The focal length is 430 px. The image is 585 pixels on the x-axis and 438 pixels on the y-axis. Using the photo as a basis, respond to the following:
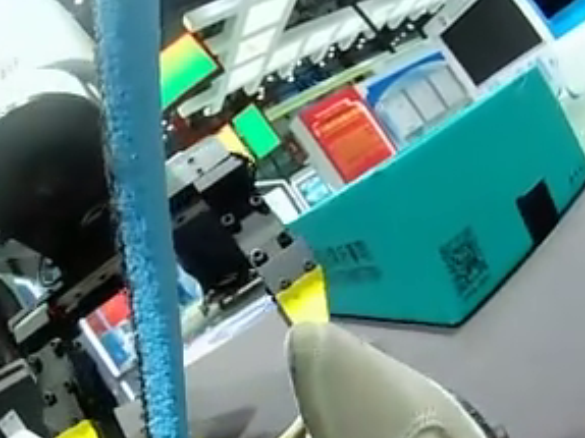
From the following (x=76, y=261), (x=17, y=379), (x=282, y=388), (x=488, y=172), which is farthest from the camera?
(x=17, y=379)

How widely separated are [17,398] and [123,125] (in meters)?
2.66

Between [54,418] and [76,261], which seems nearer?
[54,418]

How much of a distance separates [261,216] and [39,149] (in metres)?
0.09

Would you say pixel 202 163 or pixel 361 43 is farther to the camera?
pixel 361 43

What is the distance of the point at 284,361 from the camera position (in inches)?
20.32

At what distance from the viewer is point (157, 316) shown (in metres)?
0.07

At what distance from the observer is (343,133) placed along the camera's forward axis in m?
7.88

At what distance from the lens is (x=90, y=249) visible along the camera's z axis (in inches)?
7.22

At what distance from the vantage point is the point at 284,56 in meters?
8.89

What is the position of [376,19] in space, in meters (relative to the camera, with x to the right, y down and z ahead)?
(2.081, -4.440, 8.870)

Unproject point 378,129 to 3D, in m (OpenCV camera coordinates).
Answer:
(1.638, -1.675, 7.878)

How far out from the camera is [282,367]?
0.50 metres

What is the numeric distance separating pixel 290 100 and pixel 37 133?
8.82 metres

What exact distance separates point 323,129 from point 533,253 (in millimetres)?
7717

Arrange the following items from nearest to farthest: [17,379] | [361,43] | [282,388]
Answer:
[282,388]
[17,379]
[361,43]

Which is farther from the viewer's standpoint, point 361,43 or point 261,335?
point 361,43

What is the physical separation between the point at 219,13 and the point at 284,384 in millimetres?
8237

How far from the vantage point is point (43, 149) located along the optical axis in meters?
0.14

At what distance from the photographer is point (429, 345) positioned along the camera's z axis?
33.2cm

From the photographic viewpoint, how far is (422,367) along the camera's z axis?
302 mm

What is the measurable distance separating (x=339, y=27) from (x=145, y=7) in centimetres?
990.4

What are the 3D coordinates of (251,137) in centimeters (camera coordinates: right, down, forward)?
(-75.7, -161.6, 846.1)
